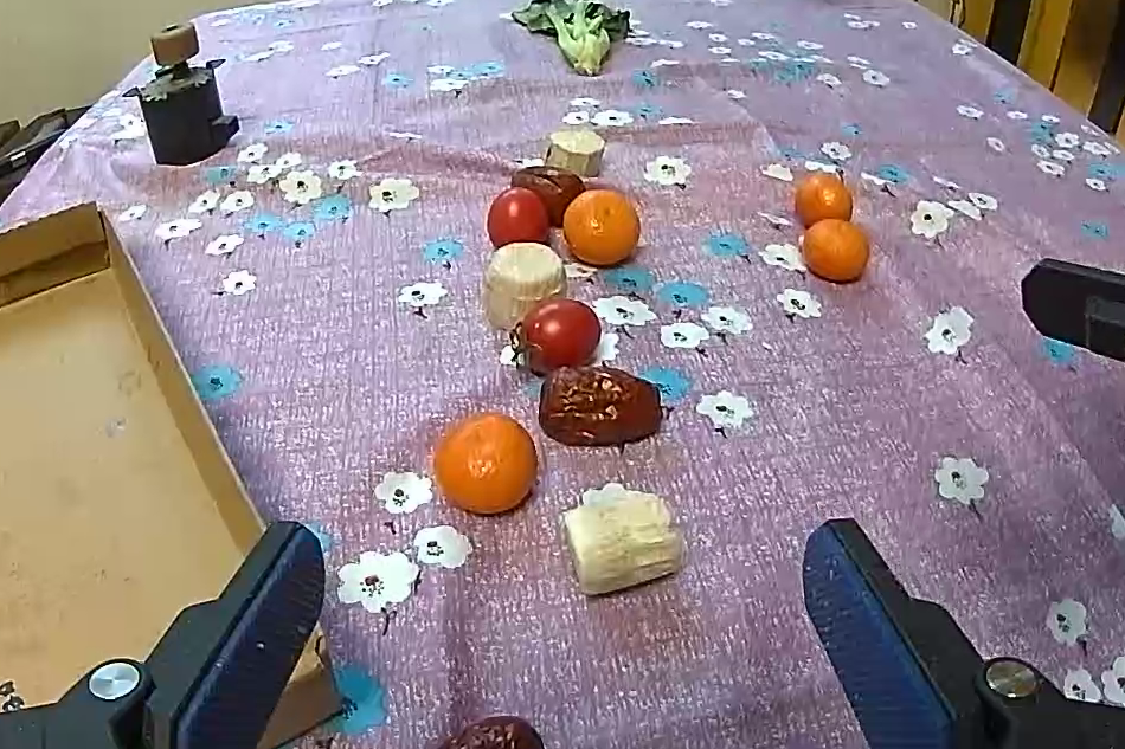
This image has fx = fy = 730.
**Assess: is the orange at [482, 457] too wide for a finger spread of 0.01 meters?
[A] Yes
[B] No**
[A]

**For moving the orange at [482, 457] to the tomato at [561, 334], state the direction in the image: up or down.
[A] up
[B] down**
[A]

